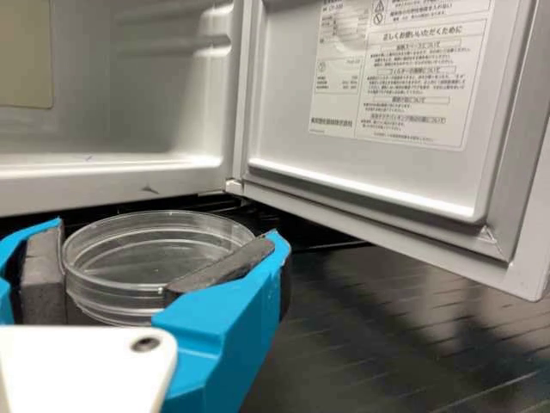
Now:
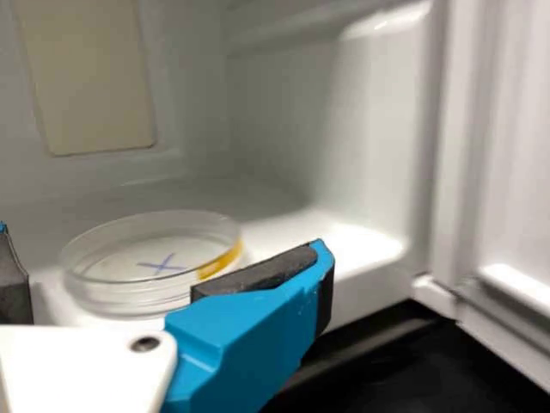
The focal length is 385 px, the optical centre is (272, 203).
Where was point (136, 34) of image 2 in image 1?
[48, 28]
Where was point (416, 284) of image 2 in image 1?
[227, 183]
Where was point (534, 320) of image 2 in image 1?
[265, 177]
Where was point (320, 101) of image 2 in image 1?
[180, 88]
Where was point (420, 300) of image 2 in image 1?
[228, 192]
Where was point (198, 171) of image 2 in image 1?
[84, 133]
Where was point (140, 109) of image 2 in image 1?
[44, 80]
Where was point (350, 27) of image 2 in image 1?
[197, 51]
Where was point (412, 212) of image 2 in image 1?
[224, 143]
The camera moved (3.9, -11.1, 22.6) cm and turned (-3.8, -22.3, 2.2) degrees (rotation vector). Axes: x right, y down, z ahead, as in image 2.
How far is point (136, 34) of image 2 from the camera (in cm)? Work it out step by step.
In image 1: (48, 28)
Lens distortion: small
Corrected for the turn = (48, 28) rotated by (3.8, 22.3, -2.2) degrees = (209, 27)
Shift in x = 209 - 136 = 73 px
Pixels from centre = 209 - 272 = -63 px
Depth = (focal length * move right - pixels from centre * move ahead) / shift = (385 * 3.9 - (-63) * 22.6) / 73 = (1501.5 - (-1423.8)) / 73 = 2925.3 / 73 = 40.1 cm
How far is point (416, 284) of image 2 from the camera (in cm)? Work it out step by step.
In image 1: (227, 183)
Lens distortion: small
Corrected for the turn = (227, 183) rotated by (3.8, 22.3, -2.2) degrees = (379, 155)
Shift in y = 155 - 284 = -129 px
Pixels from centre = 155 - 203 = -48 px
Depth = (focal length * move down - pixels from centre * move ahead) / shift = (385 * (-11.1) - (-48) * 22.6) / (-129) = (-4273.5 - (-1084.8)) / (-129) = -3188.7 / (-129) = 24.7 cm
